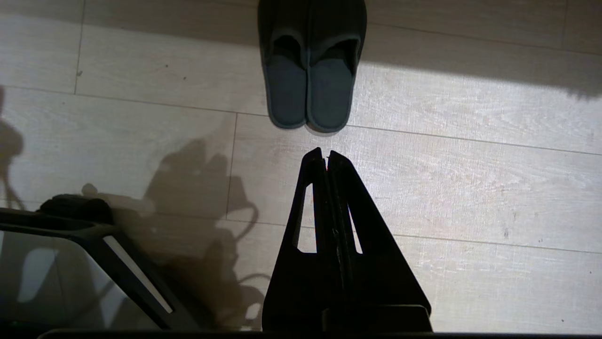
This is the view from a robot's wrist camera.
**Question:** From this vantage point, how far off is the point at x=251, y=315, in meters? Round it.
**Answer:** 0.56 meters.

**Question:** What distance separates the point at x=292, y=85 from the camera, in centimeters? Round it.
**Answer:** 54 centimeters.

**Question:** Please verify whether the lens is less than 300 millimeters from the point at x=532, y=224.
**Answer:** Nope.

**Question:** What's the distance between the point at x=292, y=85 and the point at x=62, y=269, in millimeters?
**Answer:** 412 millimeters.

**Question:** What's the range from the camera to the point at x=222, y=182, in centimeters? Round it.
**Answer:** 55 centimeters.

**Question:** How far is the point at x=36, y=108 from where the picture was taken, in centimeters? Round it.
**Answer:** 52 centimeters.

